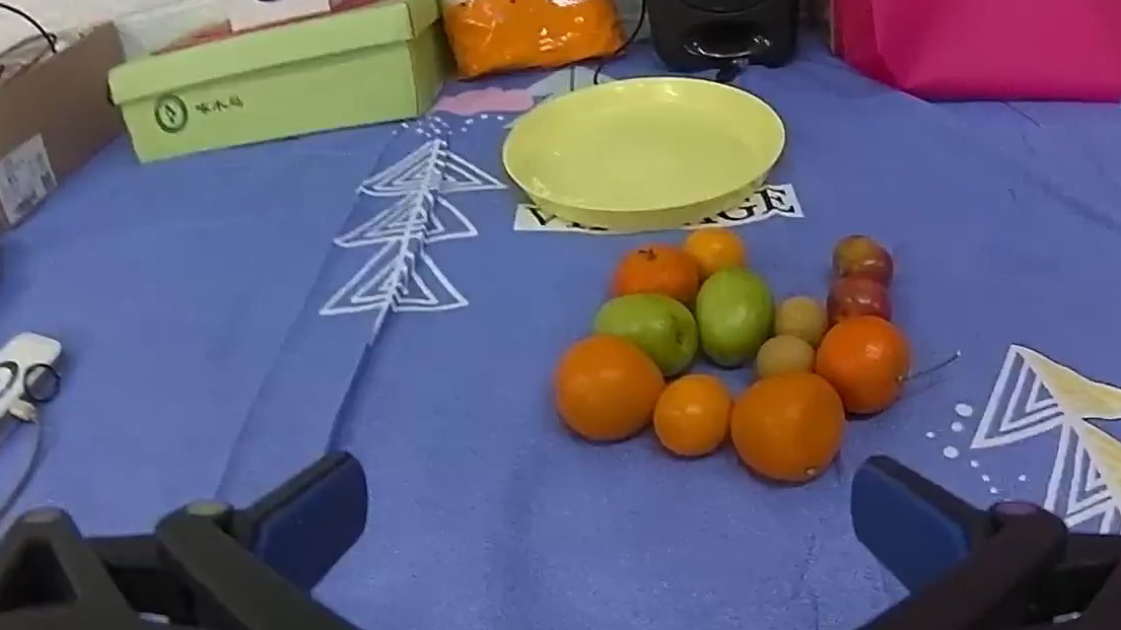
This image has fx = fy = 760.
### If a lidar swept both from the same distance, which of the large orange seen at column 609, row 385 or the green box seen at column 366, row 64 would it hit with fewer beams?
the large orange

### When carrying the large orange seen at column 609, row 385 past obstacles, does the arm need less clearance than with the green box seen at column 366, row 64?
yes

